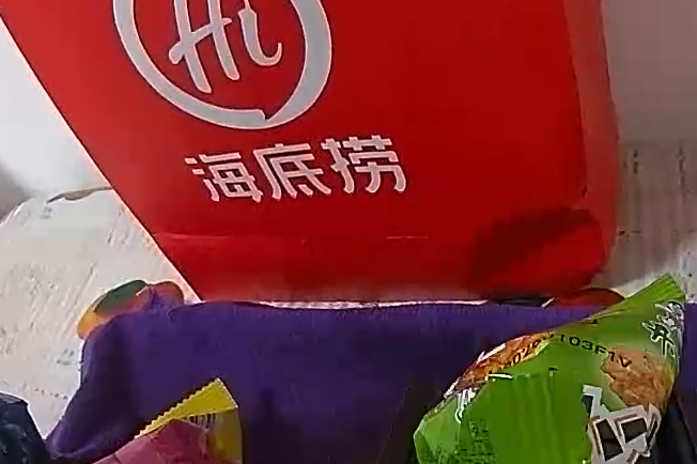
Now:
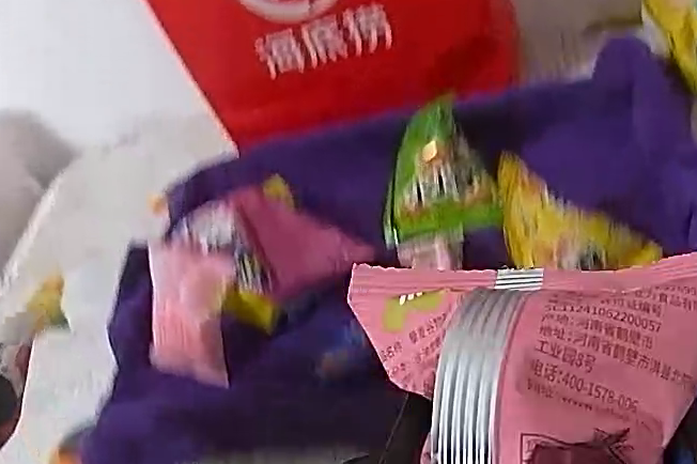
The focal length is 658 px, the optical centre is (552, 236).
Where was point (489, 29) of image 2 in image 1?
[578, 190]
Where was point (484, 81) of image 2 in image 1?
[567, 272]
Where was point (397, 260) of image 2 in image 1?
out of view
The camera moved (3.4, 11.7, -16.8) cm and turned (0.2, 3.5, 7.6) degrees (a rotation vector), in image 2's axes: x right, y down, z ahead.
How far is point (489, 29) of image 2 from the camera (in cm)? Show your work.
Match in image 1: (578, 190)
Lens distortion: too large to triangulate
Estimated depth ≈ 40.5 cm
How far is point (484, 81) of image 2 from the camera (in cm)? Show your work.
Match in image 1: (567, 272)
Lens distortion: small
Corrected for the turn = (567, 272) rotated by (-0.2, -3.5, -7.6) degrees = (532, 275)
Disparity in y = 275 - 81 = 194 px
Pixels from centre = 275 - 236 = 39 px
Depth = (focal length × move down - pixels from centre × move ahead) / disparity = (658 × 11.7 - 39 × (-16.8)) / 194 = (7698.6 - (-655.2)) / 194 = 8353.8 / 194 = 43.1 cm
